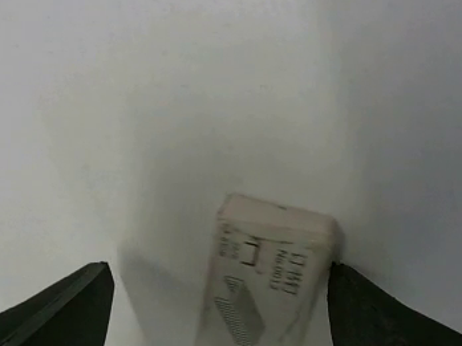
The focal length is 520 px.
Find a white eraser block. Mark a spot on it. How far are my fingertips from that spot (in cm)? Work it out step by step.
Where the fingertips would meet: at (215, 277), depth ≈ 14.9 cm
White eraser block: at (263, 298), depth ≈ 14.3 cm
Ahead = object depth - fingertip depth = 14.3 - 14.9 = -0.6 cm
Right of the fingertips ≈ 1.4 cm
Down from the fingertips ≈ 0.5 cm
Total distance = sqrt(ahead^2 + right^2 + down^2) = sqrt((-0.6)^2 + 1.4^2 + 0.5^2) = 1.6 cm
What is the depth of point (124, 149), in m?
0.146
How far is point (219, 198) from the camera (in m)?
0.147
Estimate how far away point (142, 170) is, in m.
0.148
